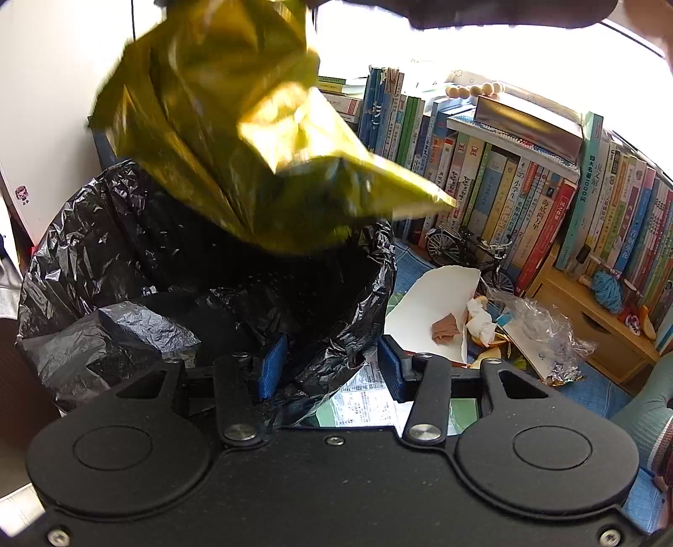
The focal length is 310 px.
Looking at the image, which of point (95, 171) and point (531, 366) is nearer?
point (531, 366)

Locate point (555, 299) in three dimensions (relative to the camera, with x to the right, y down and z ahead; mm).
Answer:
(331, 53, 385)

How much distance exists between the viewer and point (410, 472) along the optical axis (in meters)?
0.049

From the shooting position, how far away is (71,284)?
20.1cm

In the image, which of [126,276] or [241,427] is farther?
[126,276]

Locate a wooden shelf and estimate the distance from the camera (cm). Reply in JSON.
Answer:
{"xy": [589, 320], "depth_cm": 35.3}

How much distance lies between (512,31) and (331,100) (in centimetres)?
41.9

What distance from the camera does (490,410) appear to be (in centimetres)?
6.7

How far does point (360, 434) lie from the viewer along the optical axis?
0.203ft

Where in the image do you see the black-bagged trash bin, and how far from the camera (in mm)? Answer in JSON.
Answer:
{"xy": [105, 235], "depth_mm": 262}

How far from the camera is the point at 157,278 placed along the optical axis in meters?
0.323

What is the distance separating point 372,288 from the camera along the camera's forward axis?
0.477 feet

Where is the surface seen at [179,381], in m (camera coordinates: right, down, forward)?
(-0.044, 0.033, 0.077)

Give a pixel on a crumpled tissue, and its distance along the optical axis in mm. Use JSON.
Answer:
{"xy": [479, 323], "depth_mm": 384}

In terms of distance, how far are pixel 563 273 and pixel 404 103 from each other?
13.96 inches

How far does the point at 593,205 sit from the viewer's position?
1.103ft

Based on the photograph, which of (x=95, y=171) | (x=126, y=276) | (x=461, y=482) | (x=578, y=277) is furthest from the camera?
(x=95, y=171)

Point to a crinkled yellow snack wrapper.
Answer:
(235, 148)

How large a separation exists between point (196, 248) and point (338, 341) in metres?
0.267

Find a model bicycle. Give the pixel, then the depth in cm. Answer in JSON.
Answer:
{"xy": [471, 248], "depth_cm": 45.5}

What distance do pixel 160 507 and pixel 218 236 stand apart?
32.5 cm

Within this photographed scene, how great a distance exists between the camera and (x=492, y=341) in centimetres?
37.3
